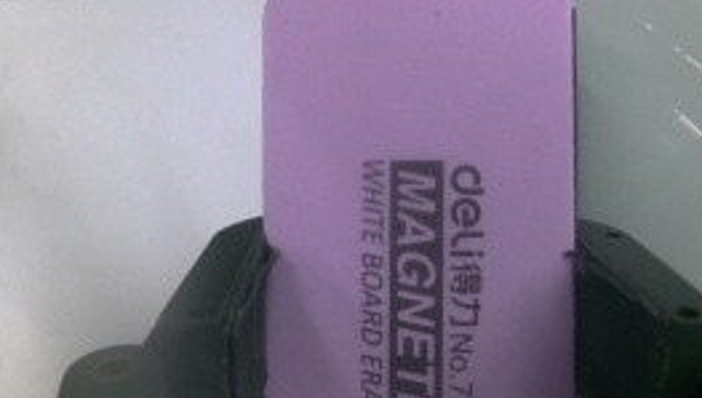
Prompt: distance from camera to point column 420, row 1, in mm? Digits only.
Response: 87

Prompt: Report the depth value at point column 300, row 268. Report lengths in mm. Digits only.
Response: 88

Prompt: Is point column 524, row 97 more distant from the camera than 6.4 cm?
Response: yep

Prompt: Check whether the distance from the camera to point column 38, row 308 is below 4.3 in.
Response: nope

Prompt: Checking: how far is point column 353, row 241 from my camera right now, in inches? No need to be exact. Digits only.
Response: 3

